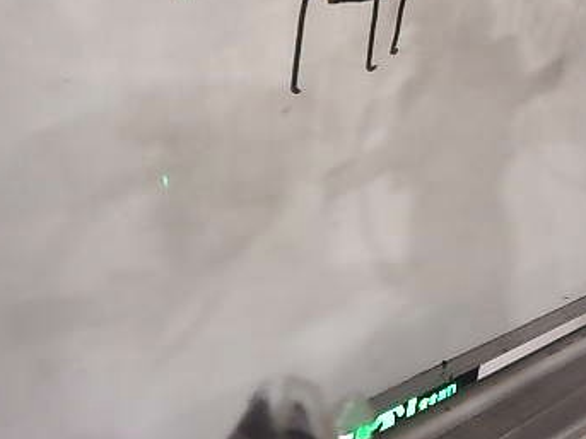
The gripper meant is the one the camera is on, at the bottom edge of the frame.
Sideways, where's the whiteboard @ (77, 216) compared to the fingertips?
A. left by 9.9 cm
B. right by 9.9 cm
A.
Would a 12 cm advance of the TCP along its approach vector fall short of the whiteboard?
A. No
B. Yes
B.
